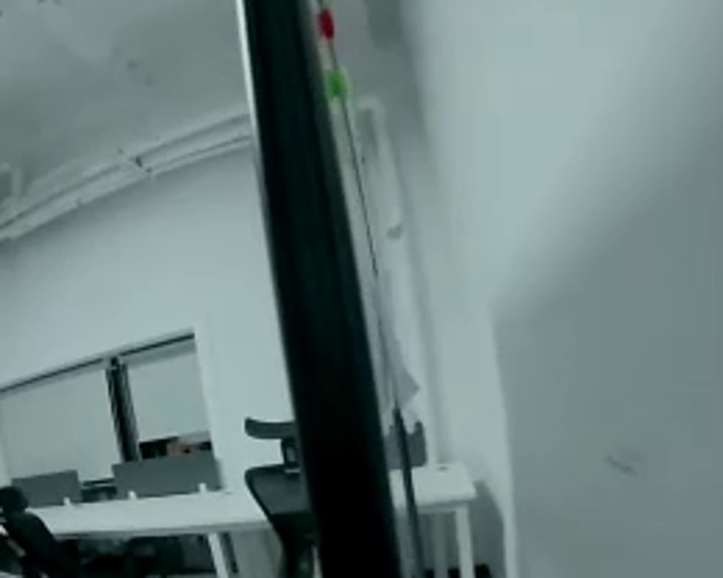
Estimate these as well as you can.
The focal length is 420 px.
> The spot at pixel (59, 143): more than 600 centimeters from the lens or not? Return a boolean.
False
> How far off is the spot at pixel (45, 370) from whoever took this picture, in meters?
About 2.835 meters
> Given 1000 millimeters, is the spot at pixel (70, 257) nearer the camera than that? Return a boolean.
False
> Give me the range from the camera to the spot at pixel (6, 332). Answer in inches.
About 116.3 inches
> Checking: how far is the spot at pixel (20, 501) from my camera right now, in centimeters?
About 157.5 centimeters
